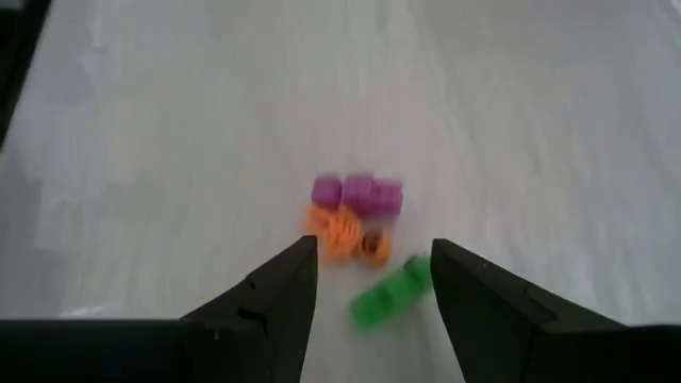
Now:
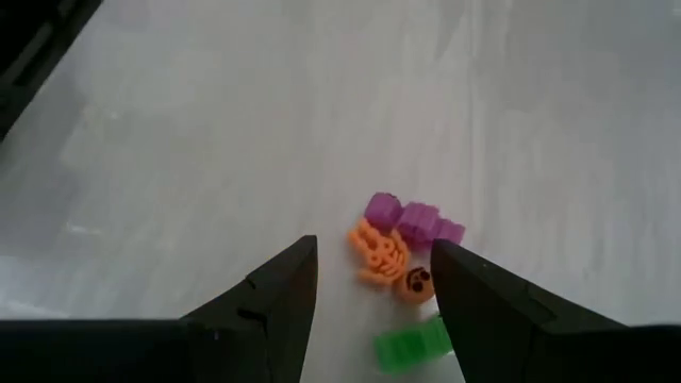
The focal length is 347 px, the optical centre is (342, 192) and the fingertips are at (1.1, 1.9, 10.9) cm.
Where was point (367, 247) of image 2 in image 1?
[322, 227]
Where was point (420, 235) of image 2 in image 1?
[364, 202]
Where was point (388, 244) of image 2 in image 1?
[339, 218]
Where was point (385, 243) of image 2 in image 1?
[336, 218]
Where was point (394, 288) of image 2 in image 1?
[352, 255]
